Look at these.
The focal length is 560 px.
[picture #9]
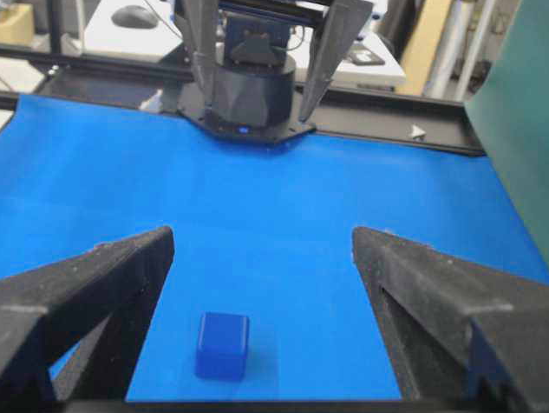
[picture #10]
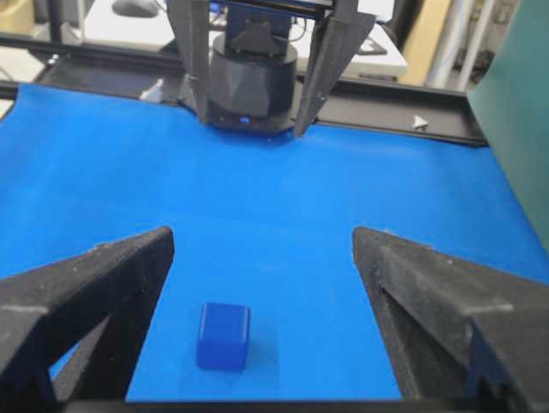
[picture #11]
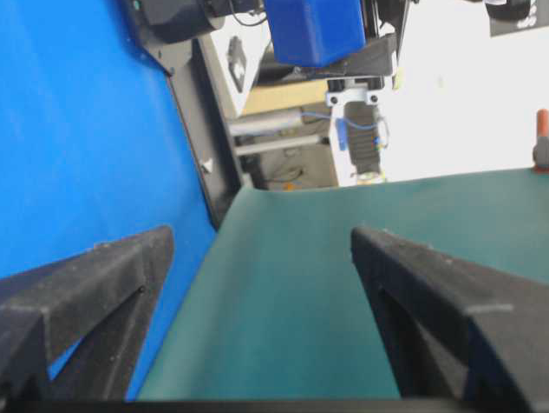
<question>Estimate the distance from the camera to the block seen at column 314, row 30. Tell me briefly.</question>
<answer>Roughly 0.293 meters.</answer>
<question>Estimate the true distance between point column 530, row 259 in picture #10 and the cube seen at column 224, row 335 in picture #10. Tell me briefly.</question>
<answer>Just about 0.385 meters.</answer>
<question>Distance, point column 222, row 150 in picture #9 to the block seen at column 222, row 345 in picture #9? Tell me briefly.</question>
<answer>Best guess: 0.356 meters.</answer>
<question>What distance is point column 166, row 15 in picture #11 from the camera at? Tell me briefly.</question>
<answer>About 0.699 meters.</answer>
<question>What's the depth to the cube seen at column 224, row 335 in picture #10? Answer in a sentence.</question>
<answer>It's 0.440 meters away.</answer>
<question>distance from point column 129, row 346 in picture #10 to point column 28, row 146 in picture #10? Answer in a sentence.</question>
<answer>My estimate is 0.599 meters.</answer>
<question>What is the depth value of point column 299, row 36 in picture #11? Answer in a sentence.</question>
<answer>It's 0.303 meters away.</answer>
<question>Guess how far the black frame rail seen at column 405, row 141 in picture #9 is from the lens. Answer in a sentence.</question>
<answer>Its depth is about 0.827 meters.</answer>
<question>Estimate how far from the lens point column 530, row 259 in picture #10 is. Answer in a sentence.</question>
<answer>It's about 0.638 meters away.</answer>
